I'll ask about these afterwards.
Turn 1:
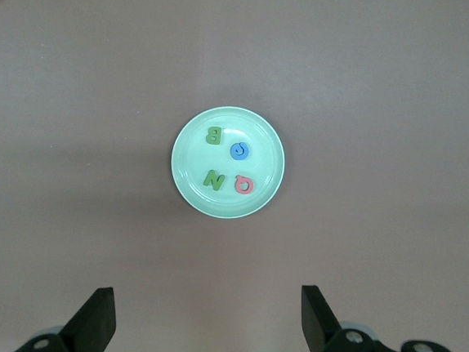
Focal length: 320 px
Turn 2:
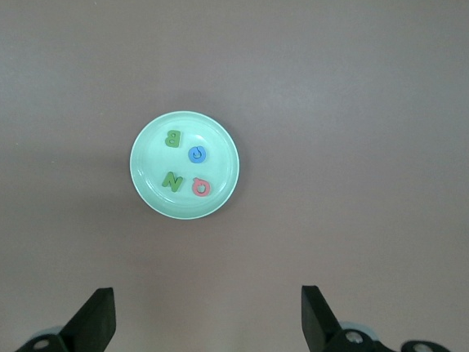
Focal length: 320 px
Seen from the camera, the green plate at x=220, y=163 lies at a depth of 59.3 centimetres.
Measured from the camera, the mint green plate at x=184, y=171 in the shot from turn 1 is 56.9 centimetres away.
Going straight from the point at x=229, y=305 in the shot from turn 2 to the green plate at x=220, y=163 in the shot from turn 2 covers 29.5 centimetres.
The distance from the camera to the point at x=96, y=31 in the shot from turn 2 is 55.6 centimetres.
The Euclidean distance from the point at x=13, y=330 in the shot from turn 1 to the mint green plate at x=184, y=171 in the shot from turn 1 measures 49.3 centimetres.
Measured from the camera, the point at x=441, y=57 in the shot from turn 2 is 57.0 centimetres away.
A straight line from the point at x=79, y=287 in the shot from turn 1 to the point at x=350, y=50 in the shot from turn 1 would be 67.7 centimetres long.
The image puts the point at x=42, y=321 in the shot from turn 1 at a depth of 63.2 centimetres.
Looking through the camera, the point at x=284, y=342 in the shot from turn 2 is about 66.2 centimetres away.
